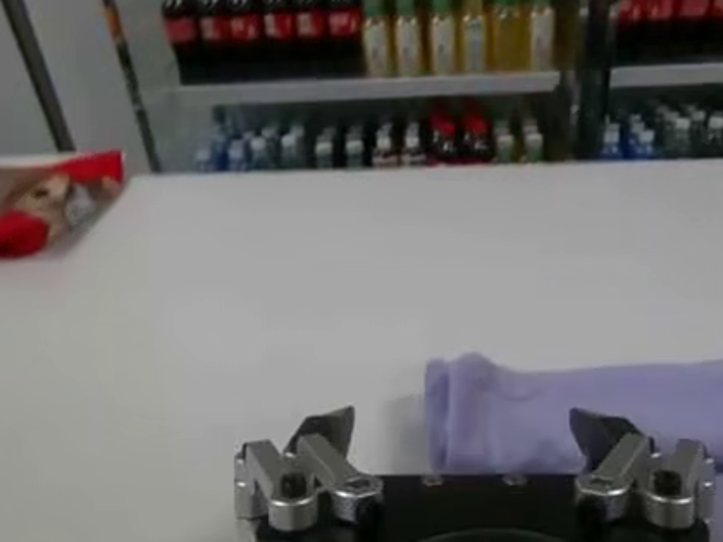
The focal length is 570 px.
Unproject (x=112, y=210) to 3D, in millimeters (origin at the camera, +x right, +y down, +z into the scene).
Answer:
(-227, -55, 552)

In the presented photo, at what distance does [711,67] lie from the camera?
1.163 metres

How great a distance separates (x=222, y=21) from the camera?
1.273 m

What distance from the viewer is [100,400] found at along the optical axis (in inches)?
12.90

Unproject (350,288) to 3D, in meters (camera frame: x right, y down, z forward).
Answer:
(-0.007, 0.012, 0.399)

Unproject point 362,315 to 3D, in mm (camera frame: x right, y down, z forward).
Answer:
(2, 29, 371)

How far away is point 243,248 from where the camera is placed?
462mm

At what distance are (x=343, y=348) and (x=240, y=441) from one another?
83mm

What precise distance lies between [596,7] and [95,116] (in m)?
1.692

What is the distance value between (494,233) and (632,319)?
0.455 feet

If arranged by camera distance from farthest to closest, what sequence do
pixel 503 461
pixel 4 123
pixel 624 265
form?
pixel 4 123 → pixel 624 265 → pixel 503 461

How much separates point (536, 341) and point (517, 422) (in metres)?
0.068

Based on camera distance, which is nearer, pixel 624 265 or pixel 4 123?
pixel 624 265

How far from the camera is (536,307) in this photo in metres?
0.358

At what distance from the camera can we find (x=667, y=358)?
11.89 inches

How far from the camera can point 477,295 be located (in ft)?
1.235

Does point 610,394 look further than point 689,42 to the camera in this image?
No

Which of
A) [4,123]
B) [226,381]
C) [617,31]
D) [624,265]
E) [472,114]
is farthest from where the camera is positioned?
[4,123]

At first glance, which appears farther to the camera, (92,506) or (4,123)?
(4,123)

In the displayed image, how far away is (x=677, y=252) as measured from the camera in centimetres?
39.5

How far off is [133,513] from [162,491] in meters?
0.014

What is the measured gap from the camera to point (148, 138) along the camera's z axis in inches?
52.20

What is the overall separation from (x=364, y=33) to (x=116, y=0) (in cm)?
49.4
